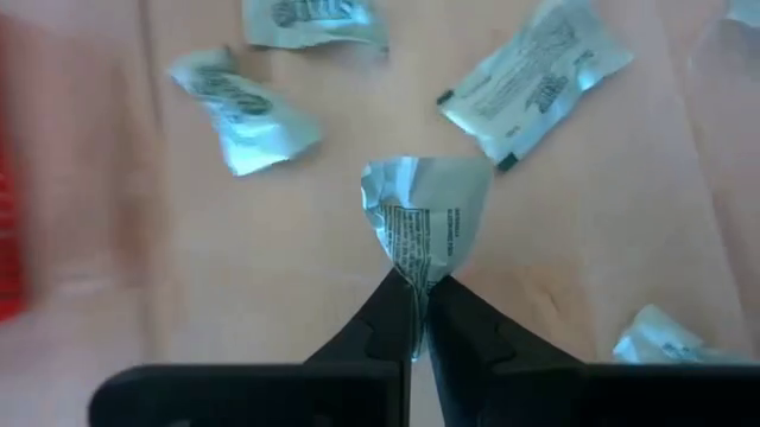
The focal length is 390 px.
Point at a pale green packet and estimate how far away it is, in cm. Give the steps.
Position in the image: (291, 24)
Edges: (245, 24), (384, 24)
Apparent span = 384 - 245 = 139 px
Actual span ≈ 5.0 cm
Depth = focal length × actual span / apparent span = 390 × 5.0 / 139 = 14.0 cm
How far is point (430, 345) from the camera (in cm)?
9.1
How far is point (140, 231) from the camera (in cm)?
13.5
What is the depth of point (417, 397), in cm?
12.0
